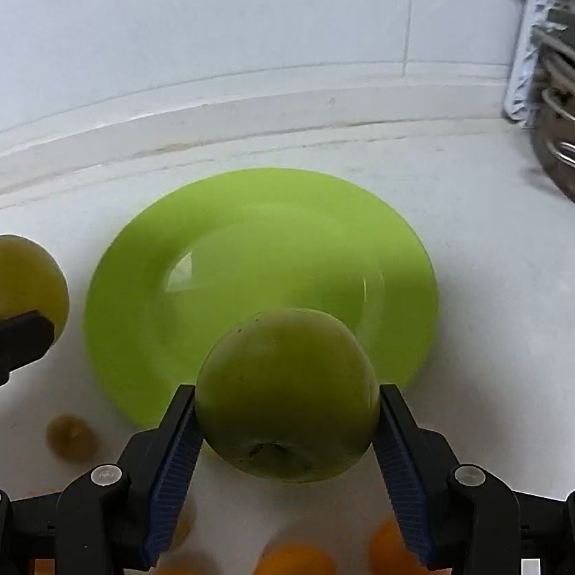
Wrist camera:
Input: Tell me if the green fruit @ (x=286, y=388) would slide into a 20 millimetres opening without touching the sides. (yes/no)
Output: No.
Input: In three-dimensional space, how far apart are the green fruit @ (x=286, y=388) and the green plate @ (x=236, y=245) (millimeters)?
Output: 214 millimetres
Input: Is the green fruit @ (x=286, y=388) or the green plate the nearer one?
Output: The green fruit, by the look of it.
